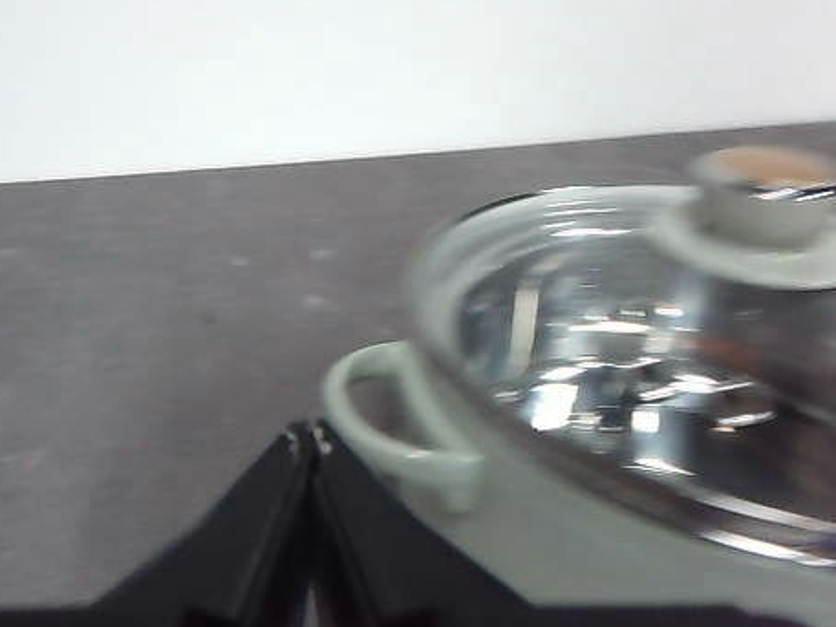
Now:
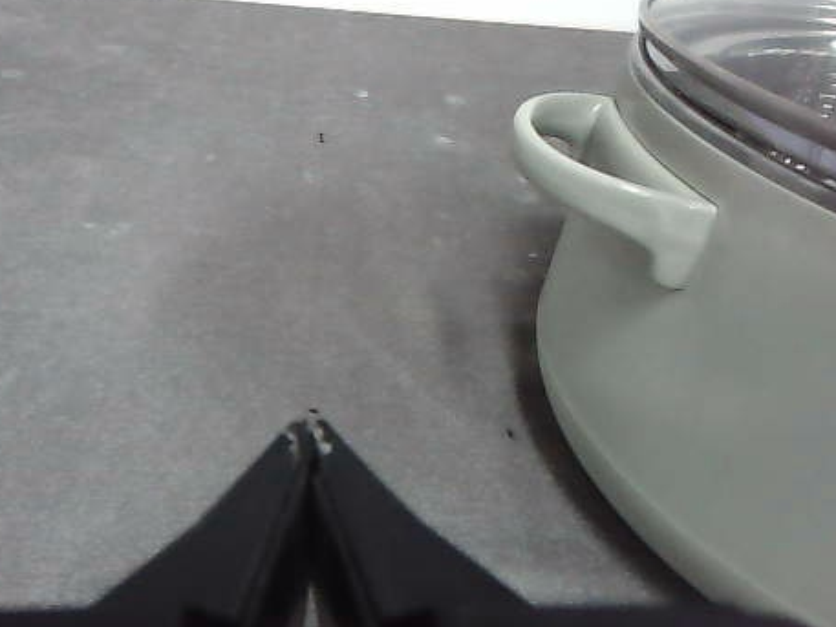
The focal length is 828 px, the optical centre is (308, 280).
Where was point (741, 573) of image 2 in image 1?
out of view
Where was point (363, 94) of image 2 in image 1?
[240, 262]
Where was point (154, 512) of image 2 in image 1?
out of view
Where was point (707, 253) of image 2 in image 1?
[478, 488]
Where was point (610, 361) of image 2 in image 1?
hidden
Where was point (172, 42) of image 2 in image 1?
[62, 235]
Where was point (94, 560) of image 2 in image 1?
out of view
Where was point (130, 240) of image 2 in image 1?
[48, 467]
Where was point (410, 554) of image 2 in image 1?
on the gripper
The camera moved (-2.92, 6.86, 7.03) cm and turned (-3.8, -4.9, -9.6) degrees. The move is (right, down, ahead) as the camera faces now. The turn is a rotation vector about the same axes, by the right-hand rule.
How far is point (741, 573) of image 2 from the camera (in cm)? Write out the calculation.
Match in image 1: out of view, so can't triangulate
Depth ~ 21.5 cm
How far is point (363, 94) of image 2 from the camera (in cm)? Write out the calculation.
Match in image 1: (240, 262)
Lens distortion: small
With the camera's turn undone = (240, 262) rotated by (3.8, 4.9, 9.6) degrees = (319, 202)
Shift in y = 202 - 94 = 108 px
Pixels from centre = 202 - 280 = -78 px
Depth = (focal length * move down - pixels from centre * move ahead) / shift = (828 * 6.86 - (-78) * 7.03) / 108 = (5680.08 - (-548.34)) / 108 = 6228.42 / 108 = 57.7 cm
